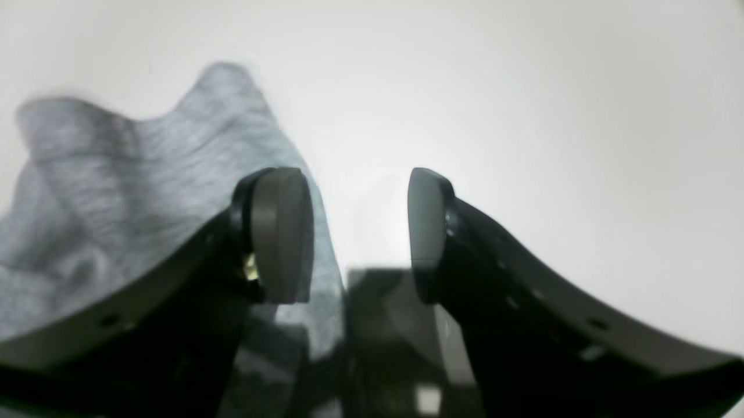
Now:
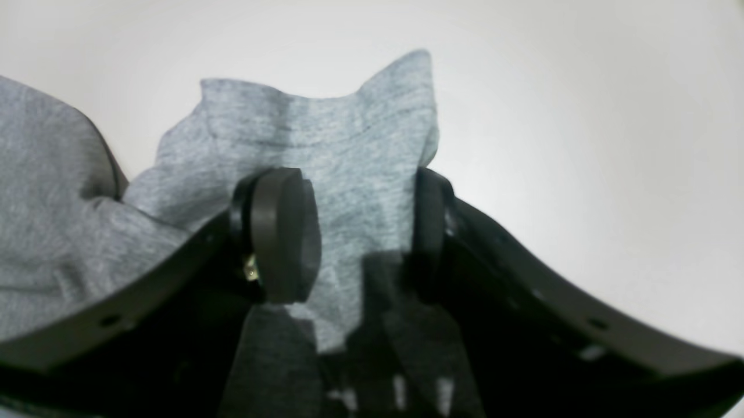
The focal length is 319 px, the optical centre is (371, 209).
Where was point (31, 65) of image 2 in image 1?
out of view
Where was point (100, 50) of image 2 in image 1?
out of view
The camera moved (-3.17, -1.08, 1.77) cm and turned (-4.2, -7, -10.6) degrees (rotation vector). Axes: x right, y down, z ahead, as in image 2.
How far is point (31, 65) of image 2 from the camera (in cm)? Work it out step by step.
Same point in image 1: out of view, so can't triangulate
Estimated depth: about 16.4 cm
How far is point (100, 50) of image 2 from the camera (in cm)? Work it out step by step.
Same point in image 1: out of view, so can't triangulate
Estimated depth: about 16.0 cm
